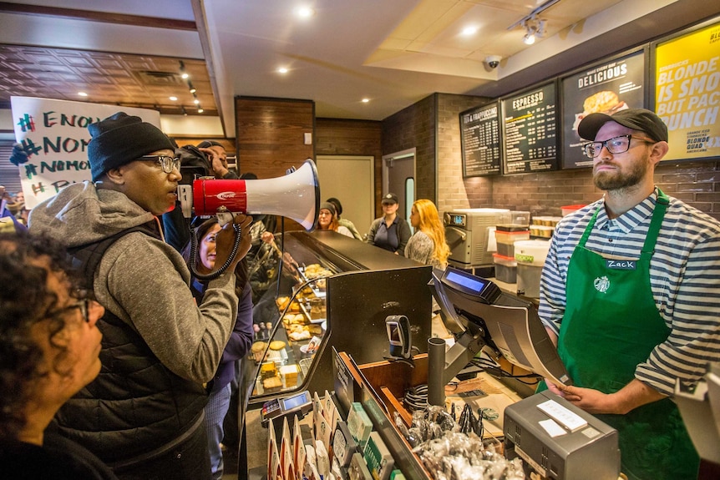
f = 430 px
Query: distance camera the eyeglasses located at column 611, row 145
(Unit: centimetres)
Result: It's about 119.7 centimetres away.
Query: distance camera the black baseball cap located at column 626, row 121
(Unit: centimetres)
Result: It's about 115.0 centimetres away.
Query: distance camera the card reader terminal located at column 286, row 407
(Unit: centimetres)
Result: It's about 102.6 centimetres away.
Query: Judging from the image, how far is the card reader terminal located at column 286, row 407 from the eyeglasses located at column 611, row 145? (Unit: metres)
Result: I get 1.101 metres.
